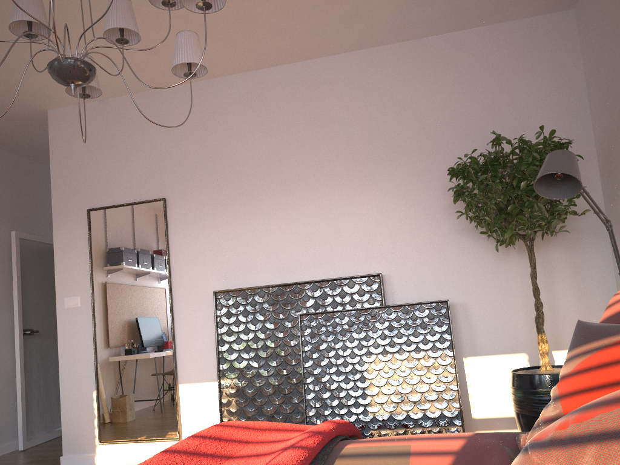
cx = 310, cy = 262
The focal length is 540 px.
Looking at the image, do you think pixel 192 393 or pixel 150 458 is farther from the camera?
pixel 192 393

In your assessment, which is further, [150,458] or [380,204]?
[380,204]

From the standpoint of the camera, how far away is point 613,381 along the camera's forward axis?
1.40m

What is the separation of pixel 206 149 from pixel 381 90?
4.61ft

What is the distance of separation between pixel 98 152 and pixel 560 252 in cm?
358

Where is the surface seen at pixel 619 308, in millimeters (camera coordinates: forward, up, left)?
(1878, -163, -1083)

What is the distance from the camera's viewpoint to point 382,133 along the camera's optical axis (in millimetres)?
3890

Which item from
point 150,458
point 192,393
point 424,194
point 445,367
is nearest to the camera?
point 150,458

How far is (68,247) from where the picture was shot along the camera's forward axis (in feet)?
14.3

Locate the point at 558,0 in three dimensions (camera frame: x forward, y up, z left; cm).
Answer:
(355, 173, -165)

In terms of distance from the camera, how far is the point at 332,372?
3.61 m

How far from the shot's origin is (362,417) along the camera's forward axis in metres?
3.51

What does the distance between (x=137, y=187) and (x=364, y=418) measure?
249 cm

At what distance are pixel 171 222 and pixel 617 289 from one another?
3192 millimetres

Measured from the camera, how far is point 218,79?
4.20 metres

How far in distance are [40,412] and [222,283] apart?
269cm

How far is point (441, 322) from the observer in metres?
3.52

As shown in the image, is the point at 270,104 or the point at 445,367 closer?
the point at 445,367

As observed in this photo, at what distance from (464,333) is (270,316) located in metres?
1.36

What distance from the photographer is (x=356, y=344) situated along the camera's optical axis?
362 cm

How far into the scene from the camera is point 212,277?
408cm

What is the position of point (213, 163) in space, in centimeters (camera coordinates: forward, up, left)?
(415, 76, 75)

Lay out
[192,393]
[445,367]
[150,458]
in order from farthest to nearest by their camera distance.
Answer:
[192,393]
[445,367]
[150,458]
